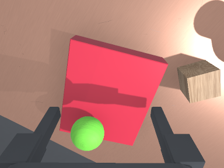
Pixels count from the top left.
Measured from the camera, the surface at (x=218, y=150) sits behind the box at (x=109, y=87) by 0.074m.
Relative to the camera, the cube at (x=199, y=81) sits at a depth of 0.168m.
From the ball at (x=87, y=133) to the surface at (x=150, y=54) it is 0.116m.
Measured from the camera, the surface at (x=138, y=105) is 0.192m away.
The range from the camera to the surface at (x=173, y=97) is 0.215m.
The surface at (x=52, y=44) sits 0.189m from the camera.
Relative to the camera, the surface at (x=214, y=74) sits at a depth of 0.164m.
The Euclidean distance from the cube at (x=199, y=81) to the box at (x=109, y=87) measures 0.097m.
